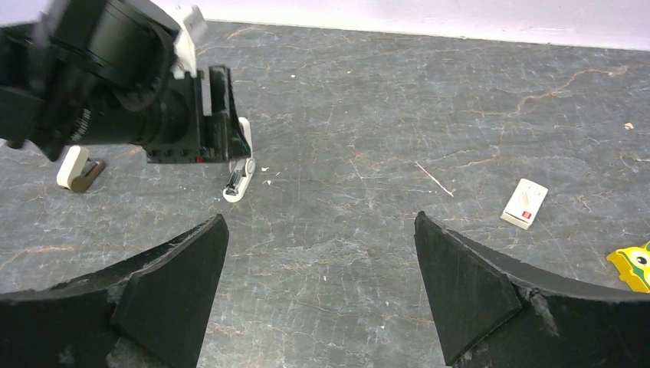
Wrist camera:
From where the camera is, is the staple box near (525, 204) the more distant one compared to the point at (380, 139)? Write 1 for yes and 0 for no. 0
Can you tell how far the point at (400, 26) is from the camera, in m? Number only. 0.620
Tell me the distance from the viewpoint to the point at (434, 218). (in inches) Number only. 15.6
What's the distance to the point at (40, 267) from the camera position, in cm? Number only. 43.1
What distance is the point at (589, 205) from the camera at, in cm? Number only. 38.0
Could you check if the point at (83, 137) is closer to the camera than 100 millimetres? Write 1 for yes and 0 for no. 0
